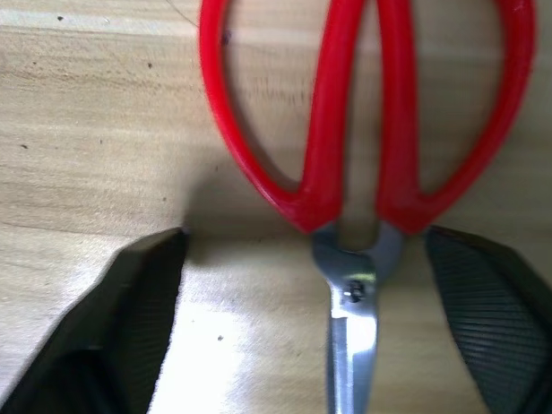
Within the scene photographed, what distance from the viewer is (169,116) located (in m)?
0.098

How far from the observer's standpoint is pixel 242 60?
0.313 ft

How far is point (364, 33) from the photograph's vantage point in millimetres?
94

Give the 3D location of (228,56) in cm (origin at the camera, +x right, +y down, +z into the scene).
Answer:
(-1.3, -4.1, 9.5)

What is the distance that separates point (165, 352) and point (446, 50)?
10.4cm

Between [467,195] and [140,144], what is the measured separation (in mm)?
93

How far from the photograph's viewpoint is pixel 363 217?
0.317 ft

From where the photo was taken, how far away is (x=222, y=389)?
0.108 meters

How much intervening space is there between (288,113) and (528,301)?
2.73 inches

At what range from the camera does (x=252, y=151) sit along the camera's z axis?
0.319ft

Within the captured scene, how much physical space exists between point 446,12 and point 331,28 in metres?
0.031

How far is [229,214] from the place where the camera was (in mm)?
101

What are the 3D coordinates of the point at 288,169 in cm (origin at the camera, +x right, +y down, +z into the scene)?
(0.3, -1.0, 9.8)

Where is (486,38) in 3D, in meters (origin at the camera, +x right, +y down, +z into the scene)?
(0.056, -0.045, 0.094)

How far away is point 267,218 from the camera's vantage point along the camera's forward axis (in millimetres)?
101

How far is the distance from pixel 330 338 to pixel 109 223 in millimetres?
71

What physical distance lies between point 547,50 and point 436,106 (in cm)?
3.3

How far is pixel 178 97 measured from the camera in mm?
98
